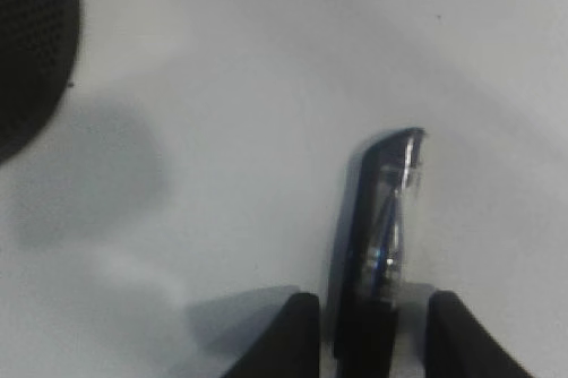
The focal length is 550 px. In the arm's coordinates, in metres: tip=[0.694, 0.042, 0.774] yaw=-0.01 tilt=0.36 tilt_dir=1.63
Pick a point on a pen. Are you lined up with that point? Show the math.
Pen: at (379, 275)
Spot straight below the gripper: (373, 333)
Gap right in the image ≈ 0.002 m
Gap up in the image ≈ 0.013 m
Image right, in the arm's axes = (cos(yaw), sin(yaw)) = (cos(-0.01), sin(-0.01)) = (1.000, -0.010)
Image up, in the arm's axes = (-sin(yaw), cos(yaw)) = (0.010, 1.000)
Move = gap right × image right + gap up × image up = 0.002 × (1.000, -0.010) + 0.013 × (0.010, 1.000) = (0.002, 0.013) m
New position = tip + move = (0.694, 0.042) + (0.002, 0.013) = (0.696, 0.055) m
Distance to move = √(0.002² + 0.013²) = 0.013 m
Lined up (within 0.02 m)? 0.013 < 0.02, so yes
